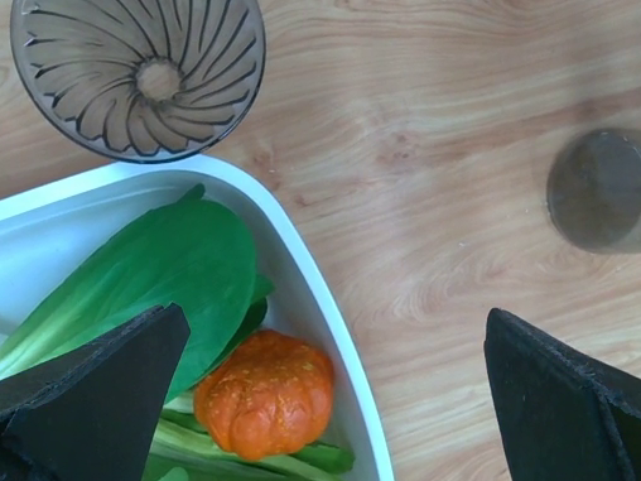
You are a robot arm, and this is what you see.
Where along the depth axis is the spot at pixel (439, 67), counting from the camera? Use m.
0.359 metres
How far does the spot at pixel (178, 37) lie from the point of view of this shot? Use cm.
29.9 centimetres
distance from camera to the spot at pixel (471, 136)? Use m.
0.369 metres
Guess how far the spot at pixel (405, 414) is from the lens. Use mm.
387 millimetres
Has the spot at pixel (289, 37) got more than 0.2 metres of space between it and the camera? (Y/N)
Y
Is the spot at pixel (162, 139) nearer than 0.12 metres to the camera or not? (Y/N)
N
